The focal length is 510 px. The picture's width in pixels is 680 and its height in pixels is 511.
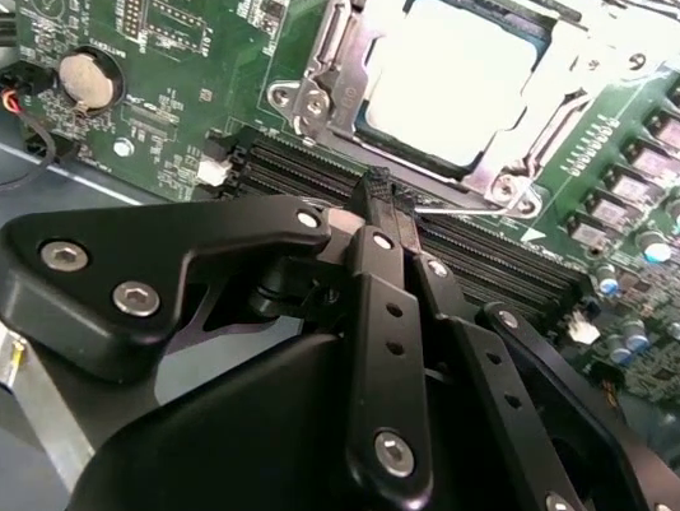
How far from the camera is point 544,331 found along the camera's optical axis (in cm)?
19.9

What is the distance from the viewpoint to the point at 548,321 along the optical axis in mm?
199

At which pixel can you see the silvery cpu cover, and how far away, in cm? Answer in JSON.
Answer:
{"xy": [344, 59], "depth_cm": 15.3}

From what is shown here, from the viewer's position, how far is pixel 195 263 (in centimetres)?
8.6

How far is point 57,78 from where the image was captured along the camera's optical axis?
182 mm

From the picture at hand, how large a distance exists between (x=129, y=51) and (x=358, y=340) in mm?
145

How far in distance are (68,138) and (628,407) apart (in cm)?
26.1

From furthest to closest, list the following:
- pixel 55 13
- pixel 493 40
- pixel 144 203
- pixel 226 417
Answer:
pixel 144 203 → pixel 55 13 → pixel 493 40 → pixel 226 417

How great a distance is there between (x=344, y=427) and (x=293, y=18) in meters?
0.132

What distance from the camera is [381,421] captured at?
6.6 centimetres

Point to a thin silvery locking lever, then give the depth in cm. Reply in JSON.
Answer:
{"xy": [453, 212], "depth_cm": 18.4}

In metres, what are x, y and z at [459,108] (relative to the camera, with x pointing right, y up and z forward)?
(0.036, 0.045, 0.154)

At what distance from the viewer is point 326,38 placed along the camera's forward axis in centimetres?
15.1

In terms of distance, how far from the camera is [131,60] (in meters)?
0.173

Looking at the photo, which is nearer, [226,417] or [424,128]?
[226,417]

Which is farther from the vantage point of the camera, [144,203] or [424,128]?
[144,203]

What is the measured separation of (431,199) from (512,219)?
0.099 feet

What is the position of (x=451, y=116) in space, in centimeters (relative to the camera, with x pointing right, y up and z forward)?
(3.5, 4.3, 15.6)

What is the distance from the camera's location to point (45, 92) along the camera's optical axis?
0.616 ft
